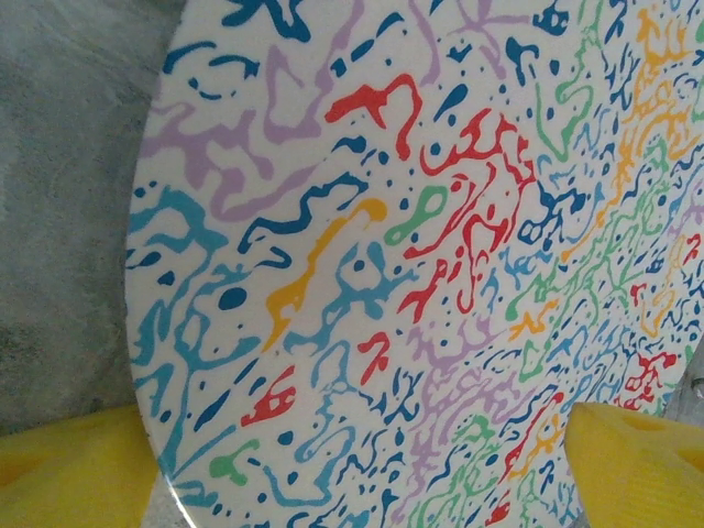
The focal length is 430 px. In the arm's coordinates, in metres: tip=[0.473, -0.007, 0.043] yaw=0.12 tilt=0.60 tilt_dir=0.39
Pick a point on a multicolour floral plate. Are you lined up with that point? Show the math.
Multicolour floral plate: at (414, 239)
Where the gripper would land if lowered straight down: (321, 386)
Error right in the image ≈ 0.027 m
Error up in the image ≈ 0.035 m
Image right, in the arm's axes = (cos(yaw), sin(yaw)) = (cos(0.12), sin(0.12)) = (0.993, 0.120)
Image up, in the arm's axes = (-sin(yaw), cos(yaw)) = (-0.120, 0.993)
Move = error right * image right + error up * image up = 0.027 * (0.993, 0.120) + 0.035 * (-0.120, 0.993) = (0.023, 0.038) m
Target = tip + move = (0.473, -0.007) + (0.023, 0.038) = (0.496, 0.031) m
Distance to move = sqrt(0.023^2 + 0.038^2) = 0.044 m
Lined up (within 0.02 m)? 0.044 >= 0.02, so no
